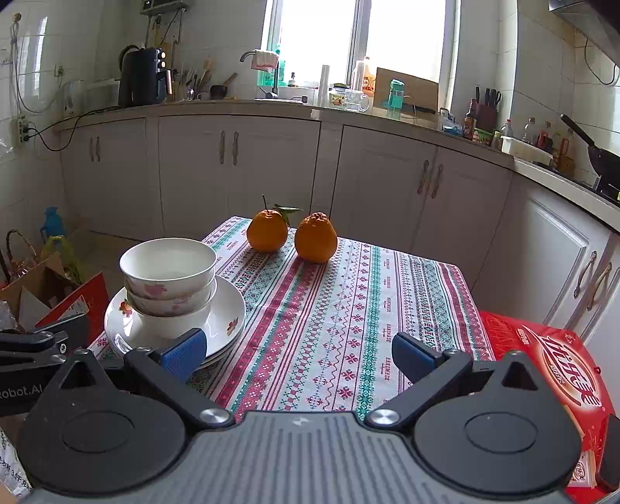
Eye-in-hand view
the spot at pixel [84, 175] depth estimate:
129.8 cm
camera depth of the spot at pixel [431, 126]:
126.7 cm
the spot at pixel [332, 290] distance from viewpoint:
48.1 cm
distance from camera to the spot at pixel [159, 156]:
118.4 cm
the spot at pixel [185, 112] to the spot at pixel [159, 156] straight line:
25.8 cm
